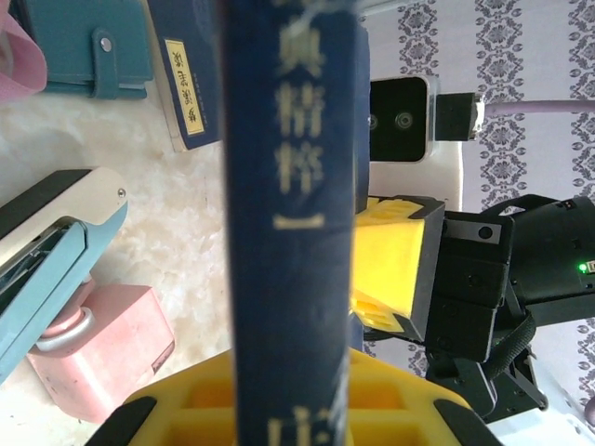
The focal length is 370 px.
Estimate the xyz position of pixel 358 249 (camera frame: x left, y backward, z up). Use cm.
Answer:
(-2.2, -12.3, -0.8)

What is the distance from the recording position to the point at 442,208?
0.148 metres

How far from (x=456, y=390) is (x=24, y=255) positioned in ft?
0.931

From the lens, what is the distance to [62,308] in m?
0.235

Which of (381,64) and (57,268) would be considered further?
(381,64)

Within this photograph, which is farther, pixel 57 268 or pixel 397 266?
pixel 57 268

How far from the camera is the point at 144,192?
33.9 centimetres

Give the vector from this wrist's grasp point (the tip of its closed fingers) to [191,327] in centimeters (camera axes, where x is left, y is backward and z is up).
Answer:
(10.8, -29.8, -7.5)

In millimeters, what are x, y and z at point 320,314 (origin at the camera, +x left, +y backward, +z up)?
(-4, -45, -11)

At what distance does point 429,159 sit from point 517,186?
1.793ft

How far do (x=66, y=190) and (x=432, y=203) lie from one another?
0.215 meters

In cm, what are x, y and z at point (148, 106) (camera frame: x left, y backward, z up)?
(13.6, -34.5, 11.4)

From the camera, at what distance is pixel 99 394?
9.09 inches

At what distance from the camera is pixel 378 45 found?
72.4cm

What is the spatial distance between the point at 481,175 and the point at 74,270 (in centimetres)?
64.4

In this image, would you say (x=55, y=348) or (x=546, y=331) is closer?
(x=55, y=348)

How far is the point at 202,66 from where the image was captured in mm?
408

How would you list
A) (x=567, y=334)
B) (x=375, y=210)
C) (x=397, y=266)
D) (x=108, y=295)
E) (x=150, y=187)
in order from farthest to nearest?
(x=567, y=334)
(x=150, y=187)
(x=108, y=295)
(x=375, y=210)
(x=397, y=266)

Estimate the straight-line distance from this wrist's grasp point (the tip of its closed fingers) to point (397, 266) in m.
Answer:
0.051

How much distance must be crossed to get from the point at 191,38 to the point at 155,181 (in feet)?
0.545

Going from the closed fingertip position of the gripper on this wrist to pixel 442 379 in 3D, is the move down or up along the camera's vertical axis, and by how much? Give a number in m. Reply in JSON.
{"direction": "down", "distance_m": 0.068}

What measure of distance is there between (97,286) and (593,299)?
340 millimetres

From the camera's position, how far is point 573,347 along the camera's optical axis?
57.8 cm

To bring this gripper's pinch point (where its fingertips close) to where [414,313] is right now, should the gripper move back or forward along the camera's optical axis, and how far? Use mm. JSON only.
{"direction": "forward", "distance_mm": 37}

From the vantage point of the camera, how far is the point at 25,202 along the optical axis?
227 millimetres

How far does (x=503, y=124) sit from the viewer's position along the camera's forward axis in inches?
24.94

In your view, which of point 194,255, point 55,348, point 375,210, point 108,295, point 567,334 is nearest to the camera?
point 375,210
